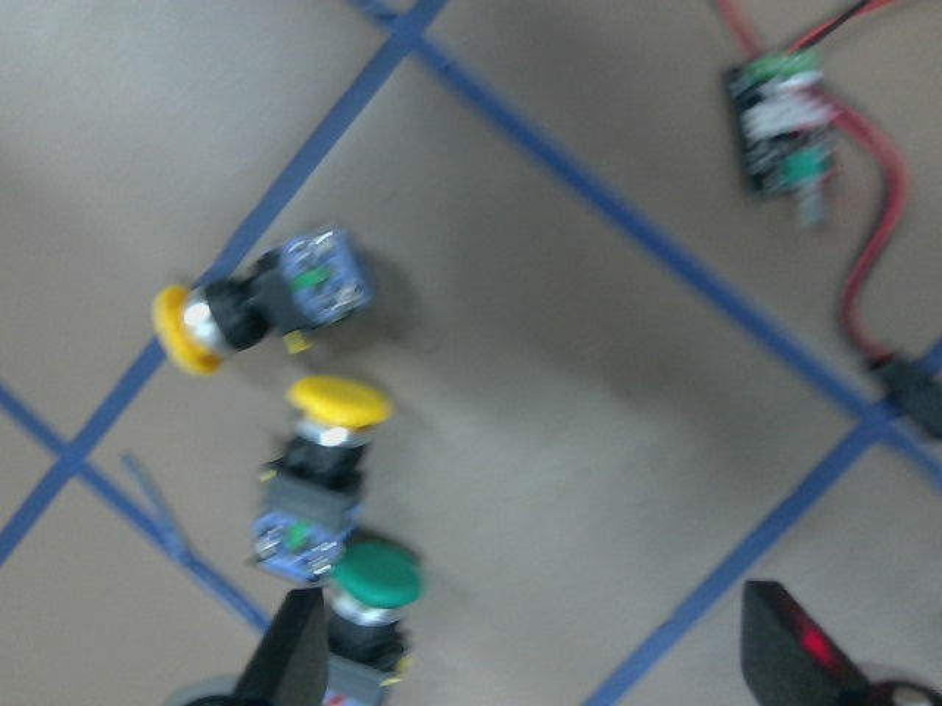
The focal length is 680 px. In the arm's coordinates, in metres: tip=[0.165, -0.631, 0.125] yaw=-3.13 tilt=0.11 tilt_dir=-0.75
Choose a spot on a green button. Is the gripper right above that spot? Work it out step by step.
Green button: at (377, 574)
Spot straight below the gripper: (532, 479)
Gap right in the picture ≈ -0.064 m
Gap up in the picture ≈ -0.036 m
Picture right, in the arm's axes = (cos(yaw), sin(yaw)) = (cos(-3.13), sin(-3.13)) = (-1.000, -0.012)
Picture up, in the arm's axes = (-sin(yaw), cos(yaw)) = (0.012, -1.000)
Move = gap right * picture right + gap up * picture up = -0.064 * (-1.000, -0.012) + (-0.036) * (0.012, -1.000) = (0.064, 0.037) m
Goal = tip + move = (0.165, -0.631) + (0.064, 0.037) = (0.229, -0.594) m
Distance to move = sqrt(0.064^2 + 0.037^2) = 0.074 m
Lined up (within 0.02 m)? 0.074 >= 0.02, so no
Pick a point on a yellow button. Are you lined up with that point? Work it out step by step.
Yellow button: at (345, 403)
Spot straight below the gripper: (532, 479)
Gap right in the picture ≈ -0.075 m
Gap up in the picture ≈ 0.036 m
Picture right, in the arm's axes = (cos(yaw), sin(yaw)) = (cos(-3.13), sin(-3.13)) = (-1.000, -0.012)
Picture up, in the arm's axes = (-sin(yaw), cos(yaw)) = (0.012, -1.000)
Move = gap right * picture right + gap up * picture up = -0.075 * (-1.000, -0.012) + 0.036 * (0.012, -1.000) = (0.075, -0.035) m
Goal = tip + move = (0.165, -0.631) + (0.075, -0.035) = (0.240, -0.666) m
Distance to move = sqrt(0.075^2 + (-0.035)^2) = 0.083 m
Lined up (within 0.02 m)? 0.083 >= 0.02, so no
